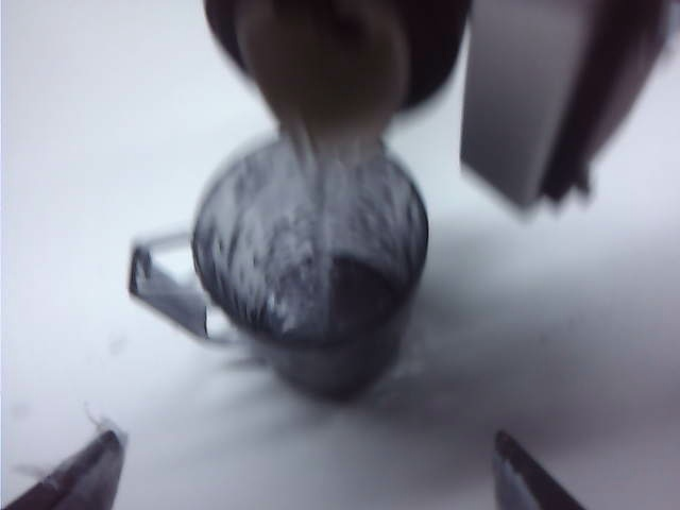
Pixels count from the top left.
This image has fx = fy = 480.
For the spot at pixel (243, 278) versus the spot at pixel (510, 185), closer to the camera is the spot at pixel (510, 185).
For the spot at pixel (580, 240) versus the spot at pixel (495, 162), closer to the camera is the spot at pixel (495, 162).
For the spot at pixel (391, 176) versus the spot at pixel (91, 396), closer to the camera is the spot at pixel (391, 176).
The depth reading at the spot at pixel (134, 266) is 17 cm.
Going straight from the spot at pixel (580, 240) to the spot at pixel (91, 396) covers 26 cm.
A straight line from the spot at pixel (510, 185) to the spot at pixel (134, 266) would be 13 cm long.
